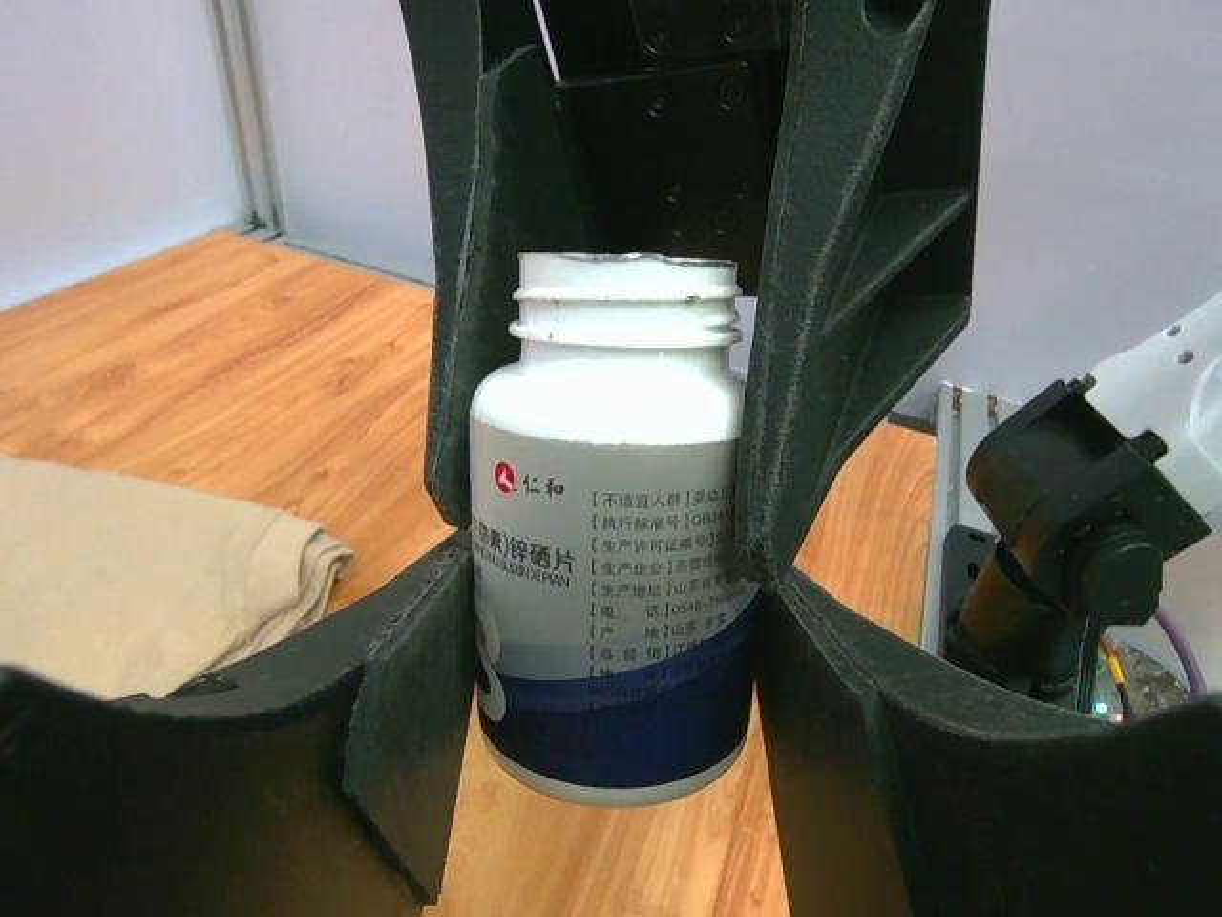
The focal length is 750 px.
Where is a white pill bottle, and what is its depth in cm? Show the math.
Position in the image: (613, 610)
Edge pixels: (608, 255), (617, 805)
Apparent span = √((617 - 608)² + (805 - 255)²) = 550 px
Actual span ≈ 8.3 cm
Depth = focal length × actual span / apparent span = 750 × 8.3 / 550 = 11.3 cm
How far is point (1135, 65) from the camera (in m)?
0.493
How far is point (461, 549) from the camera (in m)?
0.133
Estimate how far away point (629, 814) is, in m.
0.316
